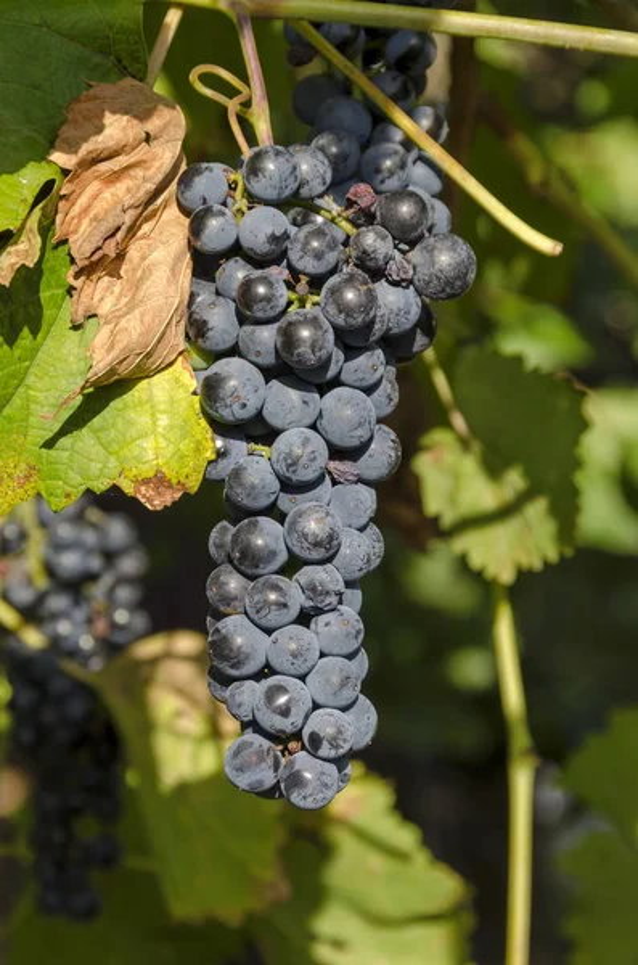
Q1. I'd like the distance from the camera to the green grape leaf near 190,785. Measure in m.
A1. ~0.662 m

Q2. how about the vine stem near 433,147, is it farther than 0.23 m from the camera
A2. Yes

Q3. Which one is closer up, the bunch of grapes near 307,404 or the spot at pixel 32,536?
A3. The bunch of grapes near 307,404

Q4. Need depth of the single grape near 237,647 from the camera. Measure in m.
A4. ~0.444 m

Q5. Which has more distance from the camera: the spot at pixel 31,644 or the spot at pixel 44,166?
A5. The spot at pixel 31,644

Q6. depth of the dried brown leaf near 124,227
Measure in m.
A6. ~0.449 m

